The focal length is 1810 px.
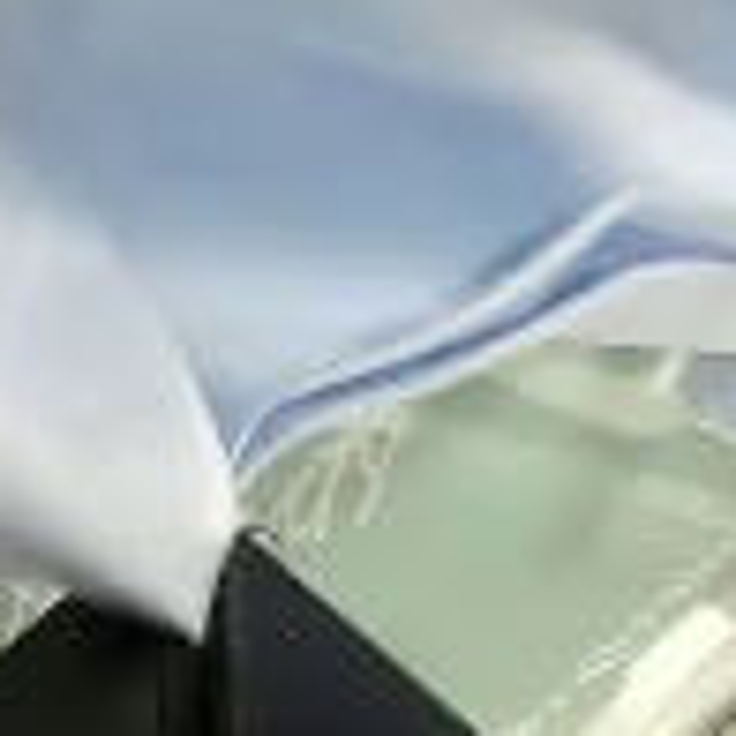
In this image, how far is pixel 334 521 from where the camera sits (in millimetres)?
296

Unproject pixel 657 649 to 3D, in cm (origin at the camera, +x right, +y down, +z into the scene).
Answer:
(6.7, 6.6, 43.1)

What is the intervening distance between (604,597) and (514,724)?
3.4cm

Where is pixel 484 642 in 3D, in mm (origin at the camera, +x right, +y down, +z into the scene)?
(23, 54, 357)

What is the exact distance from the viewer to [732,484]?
1.403 ft

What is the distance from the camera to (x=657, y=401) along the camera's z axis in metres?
0.375

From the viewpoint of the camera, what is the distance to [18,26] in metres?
0.195

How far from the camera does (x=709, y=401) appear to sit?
15.28 inches

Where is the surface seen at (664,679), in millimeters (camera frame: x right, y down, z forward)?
(71, 75, 442)

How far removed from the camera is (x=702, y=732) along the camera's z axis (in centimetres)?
47.8

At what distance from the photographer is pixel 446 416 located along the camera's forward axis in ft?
1.015

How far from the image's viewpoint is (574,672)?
398 mm

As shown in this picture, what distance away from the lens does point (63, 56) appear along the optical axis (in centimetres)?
20.2
